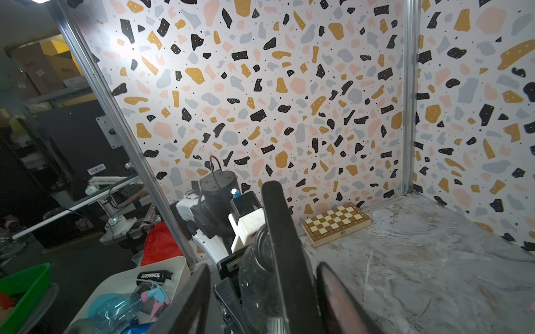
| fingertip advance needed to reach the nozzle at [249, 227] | 0.090 m |
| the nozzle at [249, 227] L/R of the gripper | Left |
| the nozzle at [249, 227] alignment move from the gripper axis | 0.017 m left and 0.057 m down |
